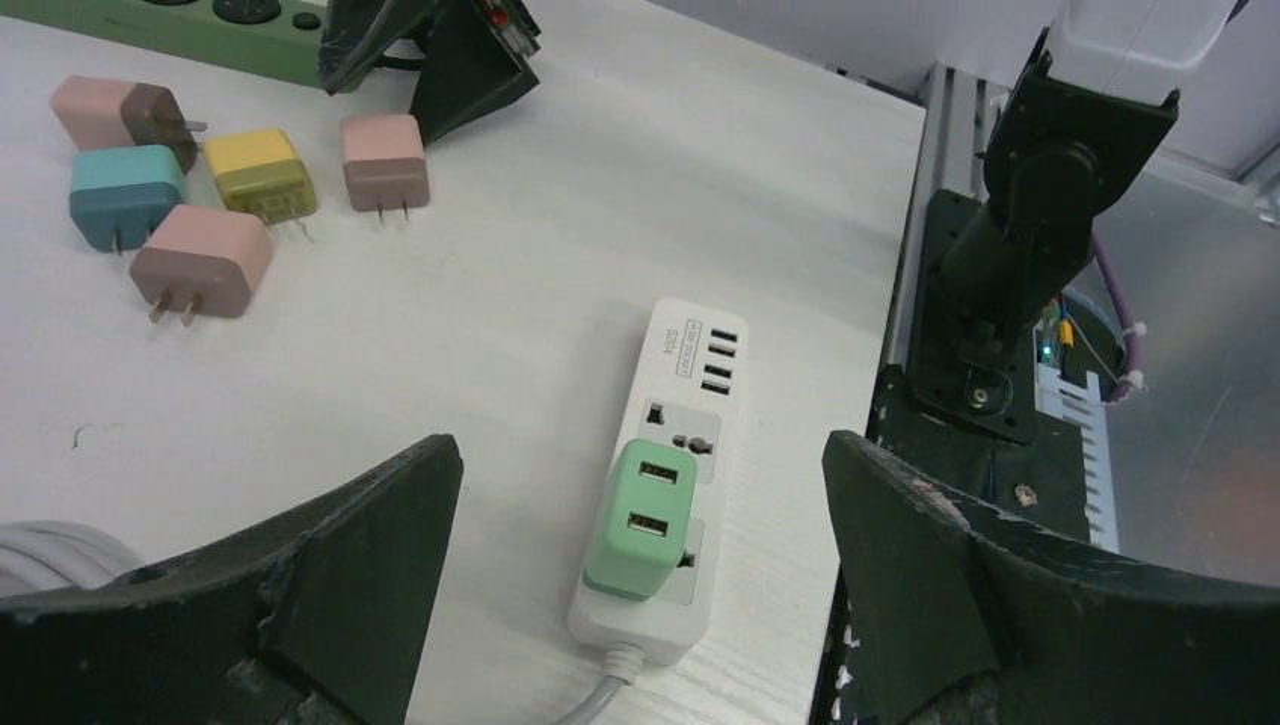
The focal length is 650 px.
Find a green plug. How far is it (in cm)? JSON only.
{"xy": [642, 527], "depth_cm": 20.0}
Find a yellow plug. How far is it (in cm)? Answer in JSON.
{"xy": [255, 165], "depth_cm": 32.1}
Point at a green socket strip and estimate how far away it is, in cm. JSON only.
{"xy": [269, 49], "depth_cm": 38.8}
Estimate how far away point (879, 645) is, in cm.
11.4
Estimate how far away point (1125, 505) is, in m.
0.33
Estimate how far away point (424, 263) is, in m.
0.34
